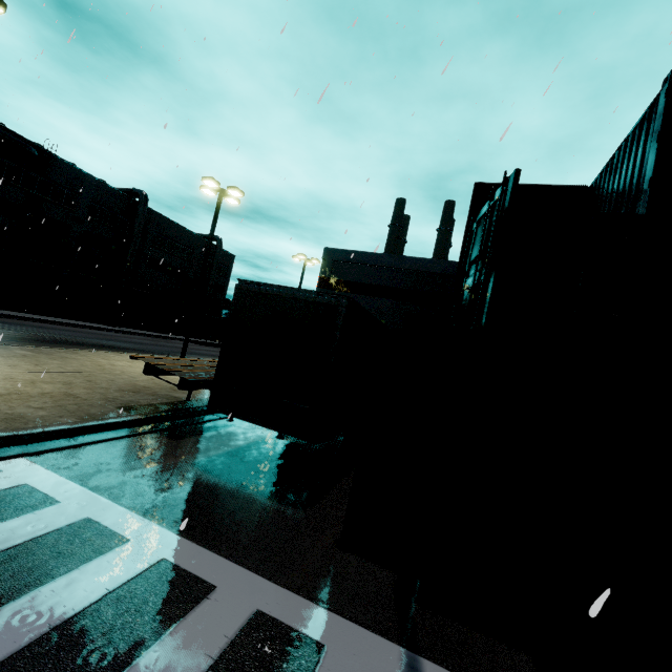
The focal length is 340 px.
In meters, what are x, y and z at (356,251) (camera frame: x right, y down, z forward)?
(1.64, -6.76, 26.86)

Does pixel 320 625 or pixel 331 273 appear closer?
pixel 320 625

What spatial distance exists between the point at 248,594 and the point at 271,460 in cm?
451

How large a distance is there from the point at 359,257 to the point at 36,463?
930 inches

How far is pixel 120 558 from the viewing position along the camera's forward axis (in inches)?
160

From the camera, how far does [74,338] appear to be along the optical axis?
22984 millimetres

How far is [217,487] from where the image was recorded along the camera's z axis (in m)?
6.39

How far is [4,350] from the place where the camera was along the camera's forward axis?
13141mm

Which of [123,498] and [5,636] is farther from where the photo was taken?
[123,498]

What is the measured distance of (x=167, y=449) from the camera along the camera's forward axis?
7645 mm

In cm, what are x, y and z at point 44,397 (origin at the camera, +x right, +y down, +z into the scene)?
(-745, 157, 859)

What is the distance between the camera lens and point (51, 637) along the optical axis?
296 cm

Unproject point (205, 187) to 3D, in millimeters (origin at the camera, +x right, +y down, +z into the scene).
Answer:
(-6991, -7946, 17969)

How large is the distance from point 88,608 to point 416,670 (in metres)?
3.34

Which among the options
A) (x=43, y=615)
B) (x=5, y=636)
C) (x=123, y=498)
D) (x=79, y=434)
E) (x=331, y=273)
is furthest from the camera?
(x=331, y=273)

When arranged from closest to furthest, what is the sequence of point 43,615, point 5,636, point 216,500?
point 5,636 → point 43,615 → point 216,500

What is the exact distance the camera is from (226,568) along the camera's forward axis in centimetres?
427

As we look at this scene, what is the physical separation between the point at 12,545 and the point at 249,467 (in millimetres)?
4196

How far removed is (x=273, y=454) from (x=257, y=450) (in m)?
0.42

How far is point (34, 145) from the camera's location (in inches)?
1171

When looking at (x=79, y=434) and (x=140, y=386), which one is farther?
(x=140, y=386)

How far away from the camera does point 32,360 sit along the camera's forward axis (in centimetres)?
1236

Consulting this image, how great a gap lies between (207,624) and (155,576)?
0.92 m
